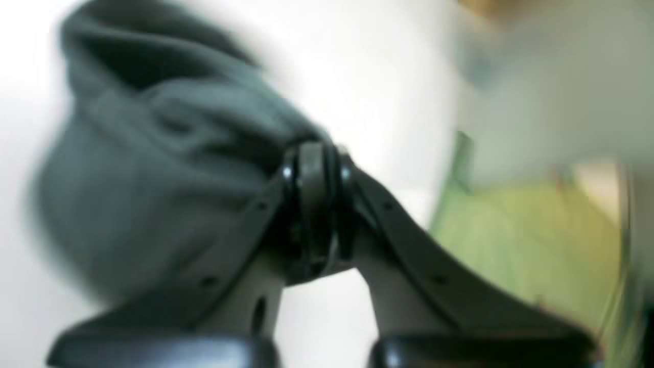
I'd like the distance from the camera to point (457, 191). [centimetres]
Close to 48.9 cm.
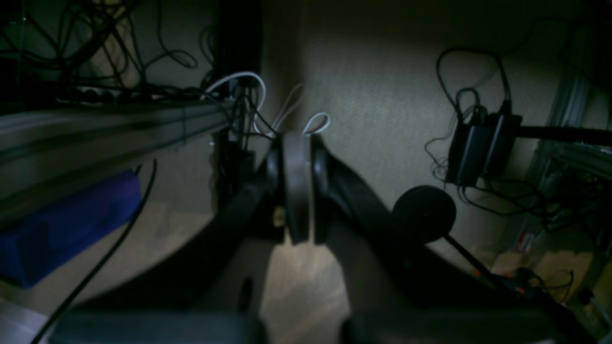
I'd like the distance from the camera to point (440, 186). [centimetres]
Close to 87.7 cm.
